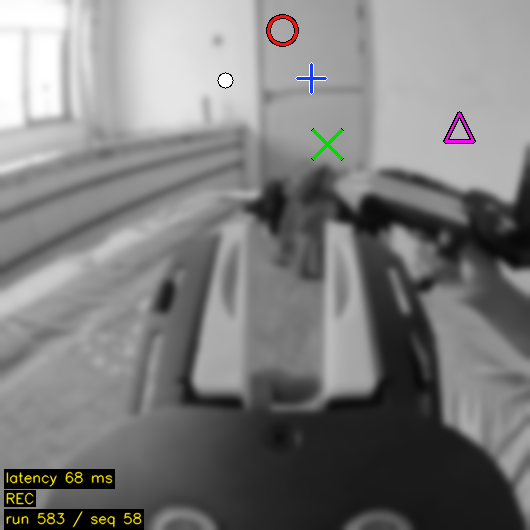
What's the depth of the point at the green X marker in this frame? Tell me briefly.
9.9 ft from the camera.
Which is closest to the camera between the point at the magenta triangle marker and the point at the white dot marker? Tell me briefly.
the point at the magenta triangle marker
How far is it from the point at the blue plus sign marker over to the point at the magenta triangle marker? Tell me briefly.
Around 6.0 ft.
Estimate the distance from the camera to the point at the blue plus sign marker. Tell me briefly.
Approximately 8.8 ft.
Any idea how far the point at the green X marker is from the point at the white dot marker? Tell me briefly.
Close to 5.3 ft.
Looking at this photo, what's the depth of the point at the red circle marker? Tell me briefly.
8.2 ft.
